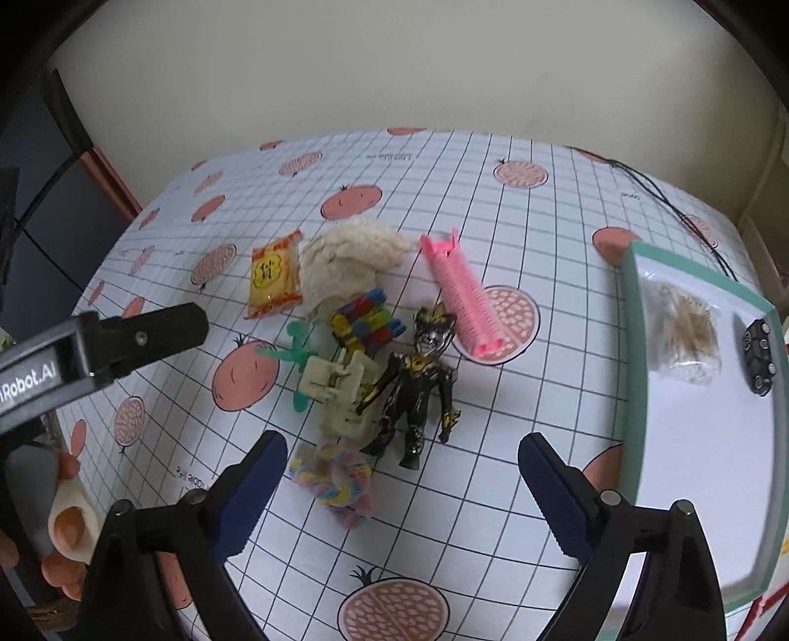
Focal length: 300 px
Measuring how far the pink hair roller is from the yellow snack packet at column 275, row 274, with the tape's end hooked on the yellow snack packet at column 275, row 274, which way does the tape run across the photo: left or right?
right
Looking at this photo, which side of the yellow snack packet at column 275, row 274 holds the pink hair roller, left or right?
right
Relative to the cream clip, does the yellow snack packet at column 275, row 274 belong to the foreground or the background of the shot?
the background
